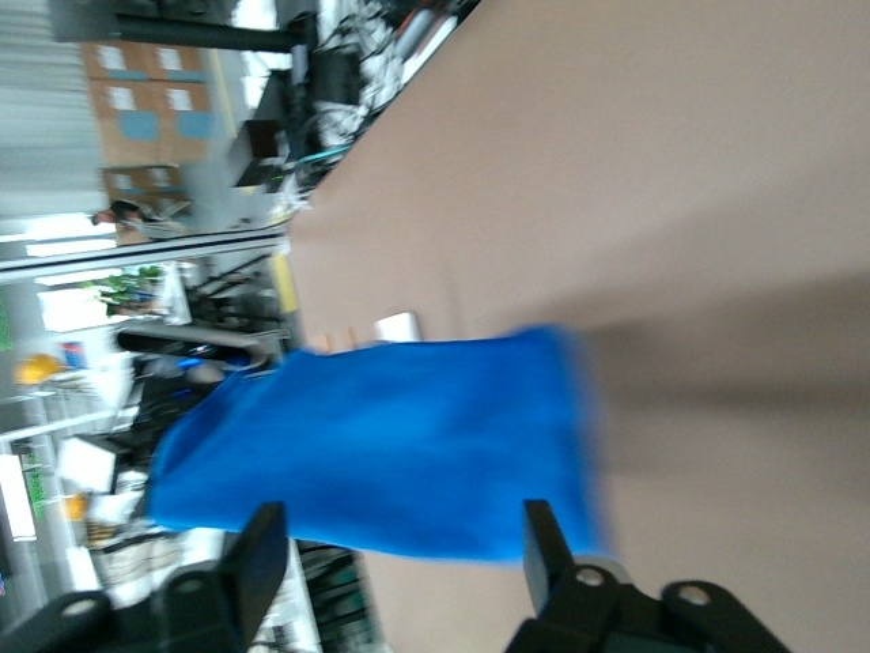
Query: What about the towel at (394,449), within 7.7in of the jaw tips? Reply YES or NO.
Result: YES
